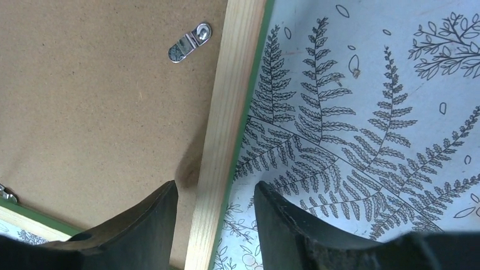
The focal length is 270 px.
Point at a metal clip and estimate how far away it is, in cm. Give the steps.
Pixel: (196, 37)
Endpoints: (169, 58), (209, 27)
Apparent span = sqrt((209 - 169)^2 + (58 - 27)^2) = 51 px
Actual span ≈ 2.6 cm
Depth = focal length * actual span / apparent span = 270 * 2.6 / 51 = 13.8 cm
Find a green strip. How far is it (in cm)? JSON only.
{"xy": [259, 54], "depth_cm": 12.4}
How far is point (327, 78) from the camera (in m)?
0.121
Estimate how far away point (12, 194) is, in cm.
22.6
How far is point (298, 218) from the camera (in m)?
0.090
